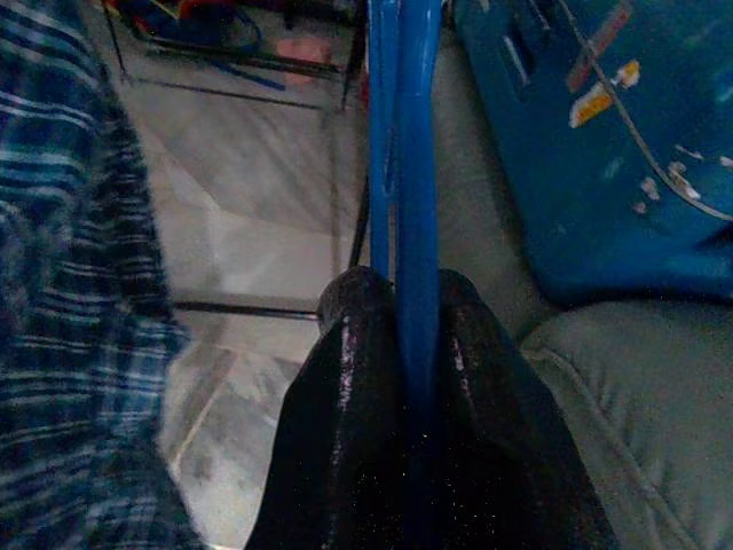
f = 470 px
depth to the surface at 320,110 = 1040 millimeters
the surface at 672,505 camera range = 248 millimeters
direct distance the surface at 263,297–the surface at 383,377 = 749 millimeters
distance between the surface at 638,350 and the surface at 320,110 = 896 millimeters
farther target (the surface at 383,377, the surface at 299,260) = The surface at 299,260
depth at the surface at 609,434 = 281 millimeters
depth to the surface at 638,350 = 294 millimeters
